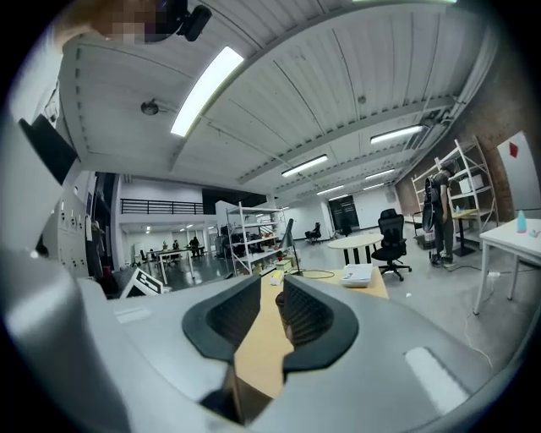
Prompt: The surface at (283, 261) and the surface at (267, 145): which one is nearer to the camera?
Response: the surface at (267, 145)

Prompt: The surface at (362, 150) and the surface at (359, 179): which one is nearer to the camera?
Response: the surface at (362, 150)

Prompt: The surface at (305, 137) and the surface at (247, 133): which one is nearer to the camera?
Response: the surface at (247, 133)

